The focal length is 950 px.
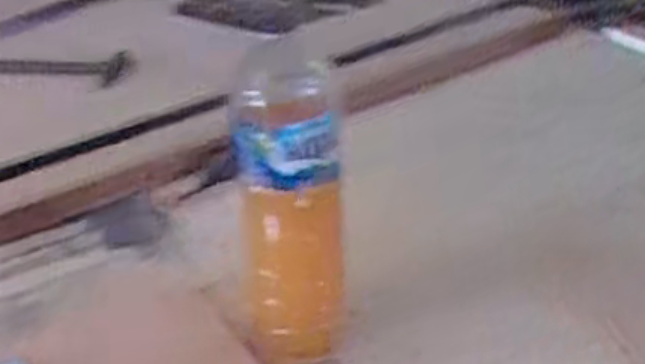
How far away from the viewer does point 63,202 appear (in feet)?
3.45

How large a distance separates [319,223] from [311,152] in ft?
0.25

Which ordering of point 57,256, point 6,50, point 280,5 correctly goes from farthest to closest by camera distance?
point 6,50 → point 57,256 → point 280,5

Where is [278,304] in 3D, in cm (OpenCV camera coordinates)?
(-3.9, 11.0, 84.8)

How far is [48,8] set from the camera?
158.8 cm

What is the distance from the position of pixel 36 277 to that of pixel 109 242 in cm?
8.5

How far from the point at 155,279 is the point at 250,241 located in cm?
18.4

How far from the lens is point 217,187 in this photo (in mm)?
1131

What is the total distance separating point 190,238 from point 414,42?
1.824 feet

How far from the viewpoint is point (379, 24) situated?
52.18 inches

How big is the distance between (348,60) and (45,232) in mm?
498

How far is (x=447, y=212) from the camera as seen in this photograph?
3.136 ft

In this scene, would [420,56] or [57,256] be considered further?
[420,56]

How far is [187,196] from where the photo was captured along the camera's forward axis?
1137 millimetres

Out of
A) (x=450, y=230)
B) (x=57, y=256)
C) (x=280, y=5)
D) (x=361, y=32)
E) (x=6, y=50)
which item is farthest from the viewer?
(x=6, y=50)

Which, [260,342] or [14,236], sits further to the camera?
[14,236]

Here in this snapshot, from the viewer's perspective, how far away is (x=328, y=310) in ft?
2.82

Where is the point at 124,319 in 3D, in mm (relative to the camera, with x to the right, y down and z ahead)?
(-191, 133, 904)

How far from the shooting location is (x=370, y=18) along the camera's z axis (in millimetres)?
1300

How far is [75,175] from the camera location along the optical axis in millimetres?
1133

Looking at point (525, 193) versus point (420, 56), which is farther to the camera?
point (420, 56)

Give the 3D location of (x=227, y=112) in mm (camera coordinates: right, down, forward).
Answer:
(-121, -89, 1204)

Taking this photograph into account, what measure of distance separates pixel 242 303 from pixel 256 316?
0.02m
